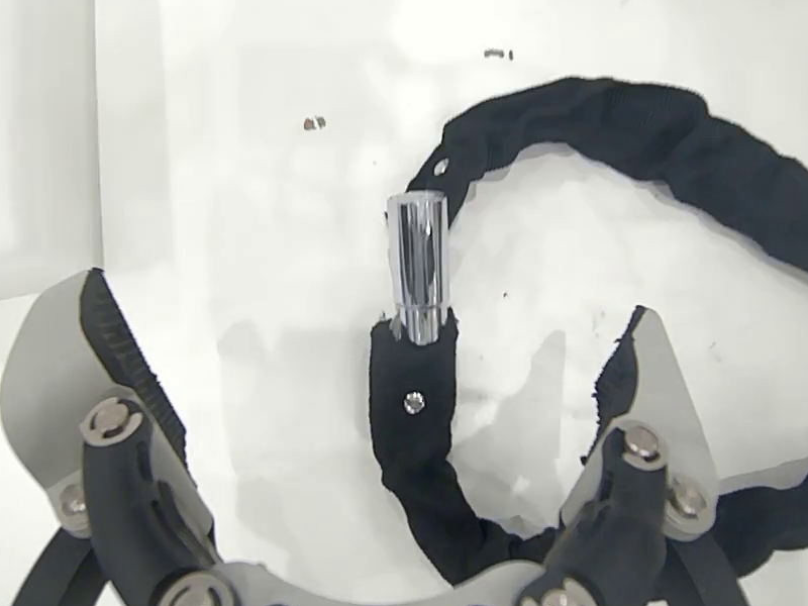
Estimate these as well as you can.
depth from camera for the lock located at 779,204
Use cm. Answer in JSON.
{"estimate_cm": 15.8}
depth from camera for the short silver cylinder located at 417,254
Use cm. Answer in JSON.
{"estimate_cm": 14.8}
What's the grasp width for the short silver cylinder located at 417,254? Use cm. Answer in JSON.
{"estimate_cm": 1.7}
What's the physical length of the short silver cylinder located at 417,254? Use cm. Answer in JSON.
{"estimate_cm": 4.8}
